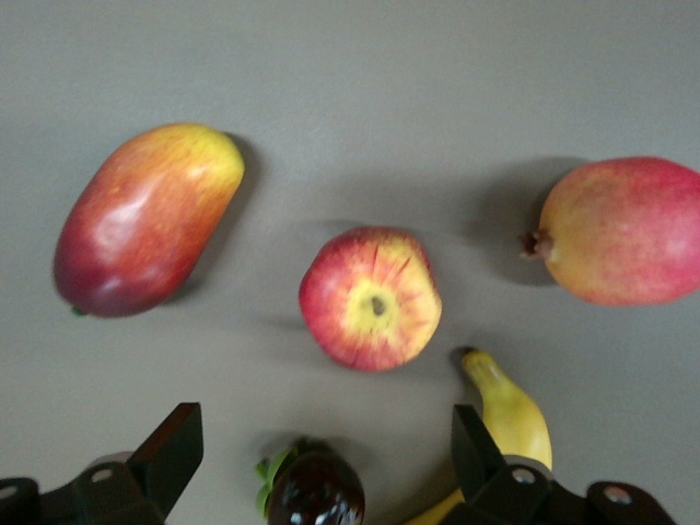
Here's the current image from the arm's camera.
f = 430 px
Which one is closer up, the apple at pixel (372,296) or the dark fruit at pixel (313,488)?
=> The apple.
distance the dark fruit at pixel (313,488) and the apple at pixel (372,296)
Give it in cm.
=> 12.0 cm.
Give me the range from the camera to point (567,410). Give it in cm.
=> 26.9 cm.
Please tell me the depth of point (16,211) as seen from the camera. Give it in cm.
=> 25.5 cm.
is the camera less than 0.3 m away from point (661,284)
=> Yes.
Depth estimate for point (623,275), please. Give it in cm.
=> 18.4 cm.
